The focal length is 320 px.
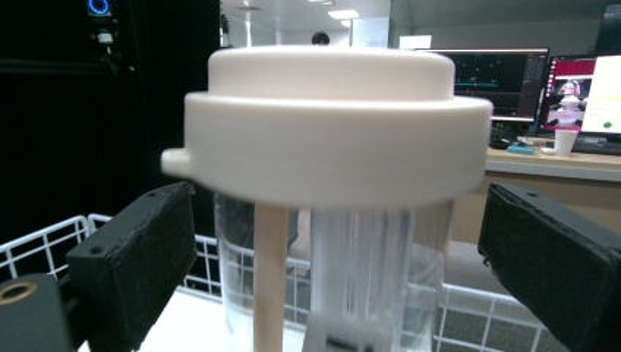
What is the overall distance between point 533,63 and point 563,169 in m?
0.61

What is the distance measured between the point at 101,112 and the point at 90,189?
298 mm

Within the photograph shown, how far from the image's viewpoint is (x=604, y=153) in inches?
51.67

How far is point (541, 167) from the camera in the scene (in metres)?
1.19

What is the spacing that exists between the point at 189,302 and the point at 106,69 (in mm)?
1221

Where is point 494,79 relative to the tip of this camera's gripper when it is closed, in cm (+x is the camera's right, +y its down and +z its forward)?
(90.8, -48.8, 145.1)

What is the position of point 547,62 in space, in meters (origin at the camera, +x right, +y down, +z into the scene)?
(1.109, -0.534, 1.469)

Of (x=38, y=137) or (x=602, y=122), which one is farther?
(x=602, y=122)

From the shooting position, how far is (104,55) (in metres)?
1.15

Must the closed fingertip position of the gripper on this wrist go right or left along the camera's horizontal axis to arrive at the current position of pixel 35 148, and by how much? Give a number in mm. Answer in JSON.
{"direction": "left", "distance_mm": 902}

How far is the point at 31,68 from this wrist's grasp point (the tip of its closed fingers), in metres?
1.25

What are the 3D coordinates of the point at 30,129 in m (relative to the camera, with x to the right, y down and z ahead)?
(-0.891, -0.150, 1.007)

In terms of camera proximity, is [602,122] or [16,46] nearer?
[16,46]

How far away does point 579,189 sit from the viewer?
1197mm

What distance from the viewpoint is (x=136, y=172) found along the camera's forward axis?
4.321ft

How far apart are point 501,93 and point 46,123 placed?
1.91 m

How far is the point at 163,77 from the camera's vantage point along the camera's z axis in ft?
4.23

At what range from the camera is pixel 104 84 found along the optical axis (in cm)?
119.9

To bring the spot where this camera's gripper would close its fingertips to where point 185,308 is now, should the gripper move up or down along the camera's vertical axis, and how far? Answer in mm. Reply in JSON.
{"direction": "down", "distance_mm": 96}

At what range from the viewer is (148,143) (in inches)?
49.79

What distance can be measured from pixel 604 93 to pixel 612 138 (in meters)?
0.21

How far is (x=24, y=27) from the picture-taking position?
3.289ft

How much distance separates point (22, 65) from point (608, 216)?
205.4 centimetres

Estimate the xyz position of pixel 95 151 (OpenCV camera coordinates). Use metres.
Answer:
(-0.812, -0.095, 1.202)
